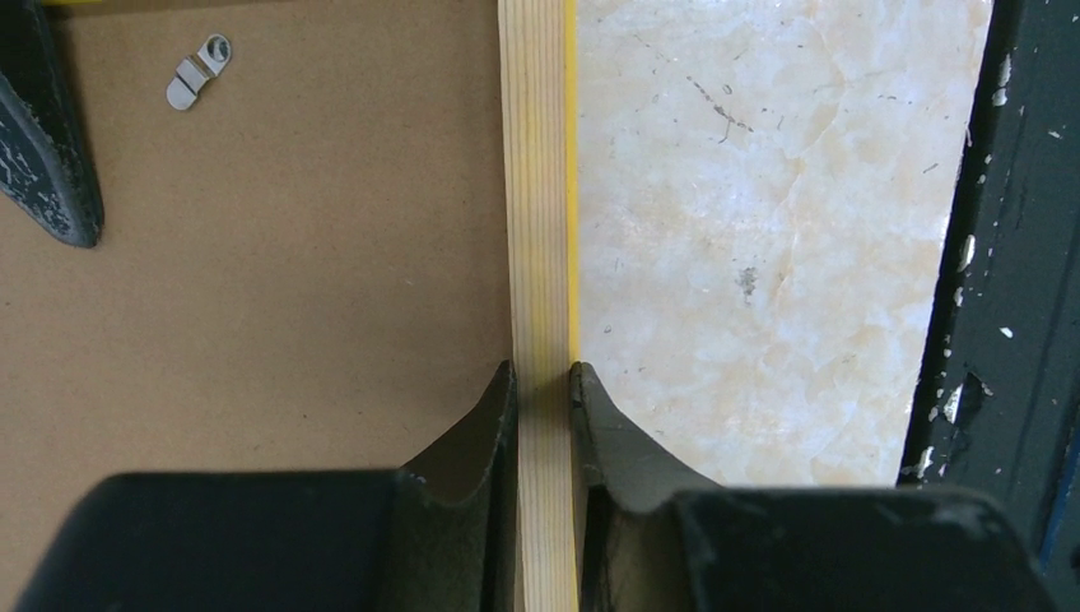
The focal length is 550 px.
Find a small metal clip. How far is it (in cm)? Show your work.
Position in the image: (200, 66)
Edges: (169, 102), (226, 38)
Size in pixels = sqrt((226 - 169)^2 + (102 - 38)^2) = 86 px
Real size ≈ 2.6 cm
Depth = focal length * real size / size in pixels = 550 * 2.6 / 86 = 16.6 cm
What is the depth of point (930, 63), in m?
0.202
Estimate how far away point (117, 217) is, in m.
0.172
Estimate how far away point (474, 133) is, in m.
0.164
